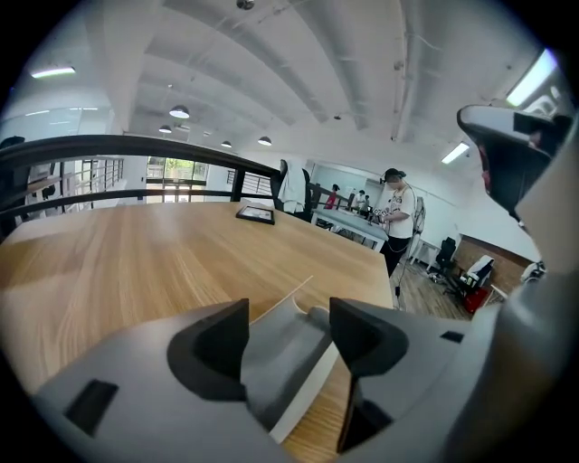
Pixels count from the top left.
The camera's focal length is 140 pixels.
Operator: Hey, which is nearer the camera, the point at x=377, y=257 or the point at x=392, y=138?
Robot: point at x=377, y=257
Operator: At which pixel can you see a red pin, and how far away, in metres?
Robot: Not found
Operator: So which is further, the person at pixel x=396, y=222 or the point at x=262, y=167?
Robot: person at pixel x=396, y=222
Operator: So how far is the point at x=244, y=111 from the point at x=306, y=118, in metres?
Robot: 2.42
